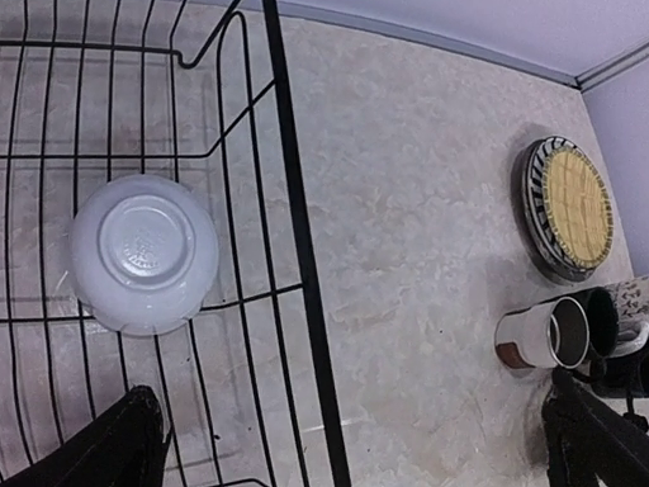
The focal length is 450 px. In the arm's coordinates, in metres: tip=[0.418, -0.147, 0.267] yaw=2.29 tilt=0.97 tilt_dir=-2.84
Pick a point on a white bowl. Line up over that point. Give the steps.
White bowl: at (145, 253)
Where the gripper would land: (172, 377)
Error right in the image ≈ -0.035 m
Error up in the image ≈ 0.074 m
Image right, in the arm's axes = (cos(yaw), sin(yaw)) = (cos(2.29), sin(2.29)) = (-0.659, 0.752)
Image up, in the arm's axes = (-sin(yaw), cos(yaw)) = (-0.752, -0.659)
Move = error right * image right + error up * image up = -0.035 * (-0.659, 0.752) + 0.074 * (-0.752, -0.659) = (-0.033, -0.075) m
New position = tip + move = (0.418, -0.147) + (-0.033, -0.075) = (0.385, -0.222) m
Distance to move = sqrt((-0.033)^2 + (-0.075)^2) = 0.082 m
Lined up before moving (within 0.02 m)? 0.082 >= 0.02, so no
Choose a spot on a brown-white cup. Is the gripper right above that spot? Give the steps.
Brown-white cup: at (529, 336)
Where the gripper would land: (172, 377)
Error right in the image ≈ 0.341 m
Error up in the image ≈ 0.033 m
Image right, in the arm's axes = (cos(yaw), sin(yaw)) = (cos(2.29), sin(2.29)) = (-0.659, 0.752)
Image up, in the arm's axes = (-sin(yaw), cos(yaw)) = (-0.752, -0.659)
Move = error right * image right + error up * image up = 0.341 * (-0.659, 0.752) + 0.033 * (-0.752, -0.659) = (-0.250, 0.235) m
New position = tip + move = (0.418, -0.147) + (-0.250, 0.235) = (0.168, 0.088) m
Distance to move = sqrt((-0.250)^2 + 0.235^2) = 0.343 m
Lined up (within 0.02 m)? 0.343 >= 0.02, so no
